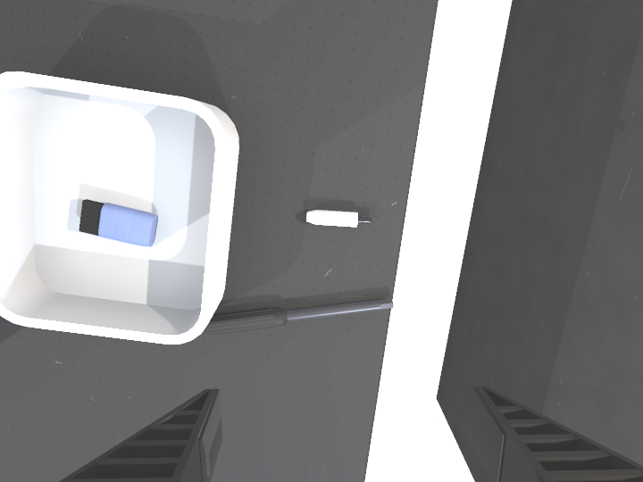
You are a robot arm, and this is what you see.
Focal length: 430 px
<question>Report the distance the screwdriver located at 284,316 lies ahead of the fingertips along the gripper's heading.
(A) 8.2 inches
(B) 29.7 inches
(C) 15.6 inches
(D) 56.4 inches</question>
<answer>A</answer>
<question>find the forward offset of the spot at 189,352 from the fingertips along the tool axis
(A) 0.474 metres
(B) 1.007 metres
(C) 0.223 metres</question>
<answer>C</answer>
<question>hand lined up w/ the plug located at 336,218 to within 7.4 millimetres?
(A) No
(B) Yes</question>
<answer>A</answer>
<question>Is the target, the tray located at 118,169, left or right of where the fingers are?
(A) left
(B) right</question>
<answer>A</answer>
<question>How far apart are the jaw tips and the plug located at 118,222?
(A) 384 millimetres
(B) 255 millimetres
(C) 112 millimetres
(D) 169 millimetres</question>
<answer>B</answer>
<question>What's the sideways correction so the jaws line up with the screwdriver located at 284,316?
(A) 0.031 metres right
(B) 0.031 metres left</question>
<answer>B</answer>
